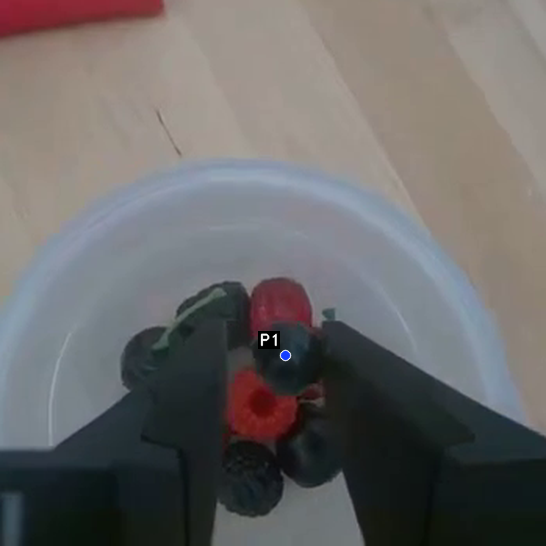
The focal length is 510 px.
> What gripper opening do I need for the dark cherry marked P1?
Maybe 1.4 cm.
